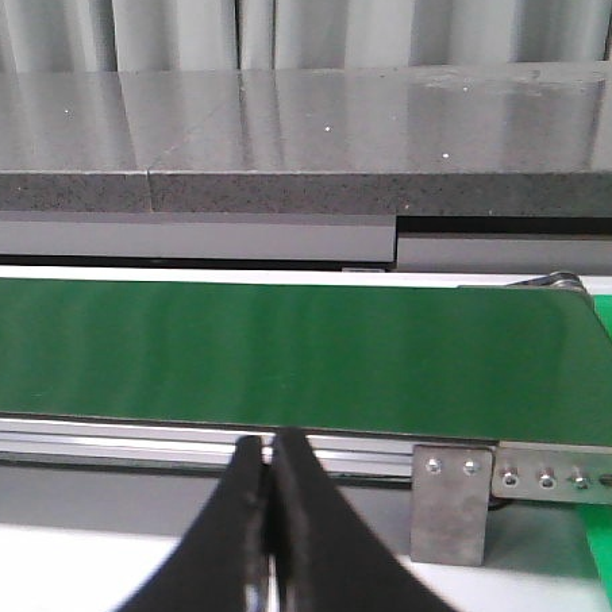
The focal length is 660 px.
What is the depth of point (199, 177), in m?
0.588
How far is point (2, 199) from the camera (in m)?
0.626
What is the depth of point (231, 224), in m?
0.615
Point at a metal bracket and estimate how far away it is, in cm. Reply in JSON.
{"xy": [450, 474], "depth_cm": 29.4}
